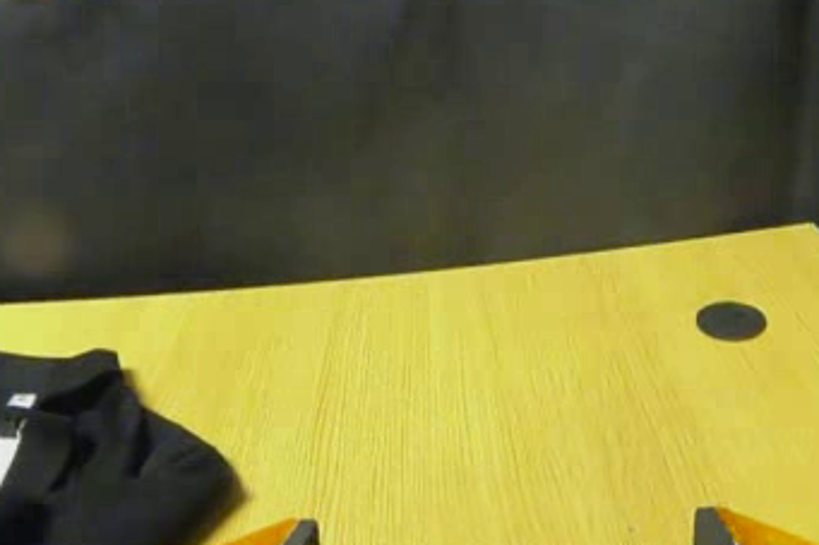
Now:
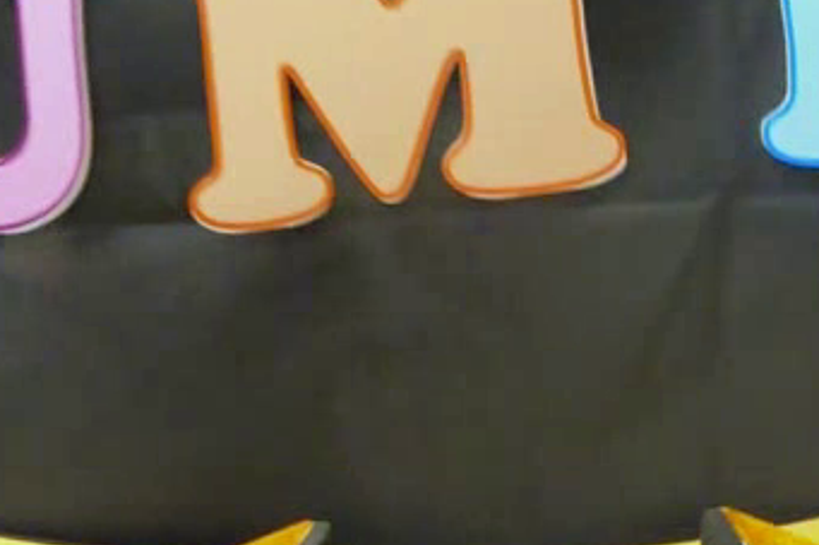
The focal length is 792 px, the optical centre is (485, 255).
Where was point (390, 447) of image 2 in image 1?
[162, 175]
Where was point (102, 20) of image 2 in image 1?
out of view
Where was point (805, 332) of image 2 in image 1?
[538, 57]
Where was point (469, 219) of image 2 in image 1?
out of view
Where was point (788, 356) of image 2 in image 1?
[523, 81]
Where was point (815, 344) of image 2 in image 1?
[550, 69]
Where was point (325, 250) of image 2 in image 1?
out of view
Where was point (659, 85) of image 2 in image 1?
out of view
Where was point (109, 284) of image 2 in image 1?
out of view
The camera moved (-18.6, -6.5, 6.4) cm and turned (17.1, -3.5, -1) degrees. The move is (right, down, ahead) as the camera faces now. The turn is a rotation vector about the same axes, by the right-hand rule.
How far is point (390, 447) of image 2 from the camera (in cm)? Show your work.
In image 1: (162, 175)
Lens distortion: too large to triangulate
Depth by eye ≈ 66.6 cm
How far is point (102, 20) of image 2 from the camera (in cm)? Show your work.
In image 1: out of view, so can't triangulate
Depth by eye ≈ 58.5 cm
